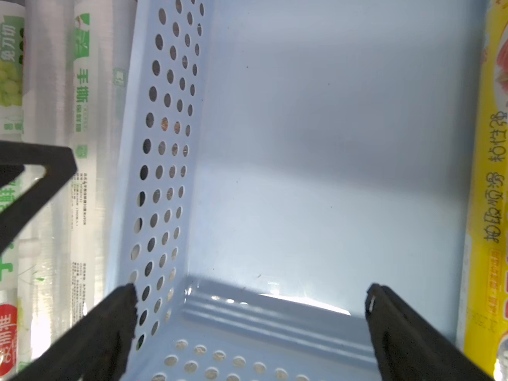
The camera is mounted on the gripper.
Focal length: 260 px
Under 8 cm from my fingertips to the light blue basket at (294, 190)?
no
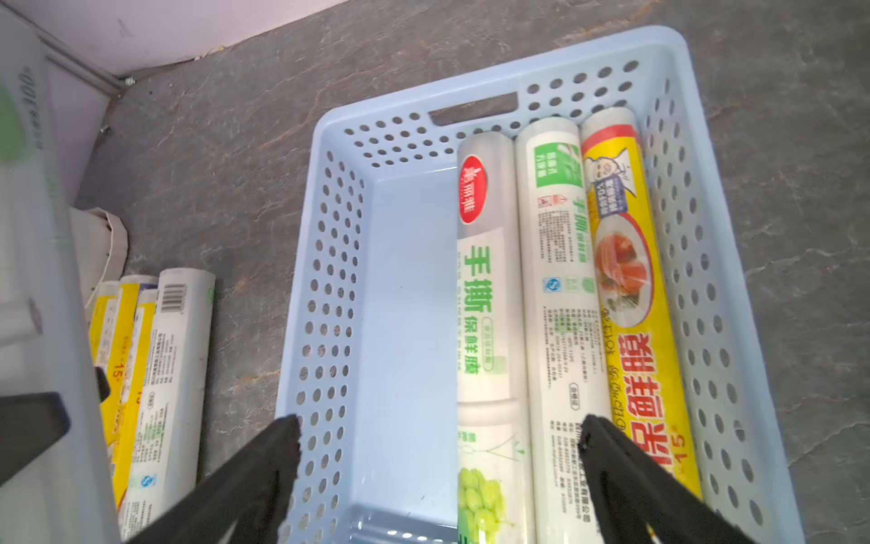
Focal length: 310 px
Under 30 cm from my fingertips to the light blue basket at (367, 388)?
yes
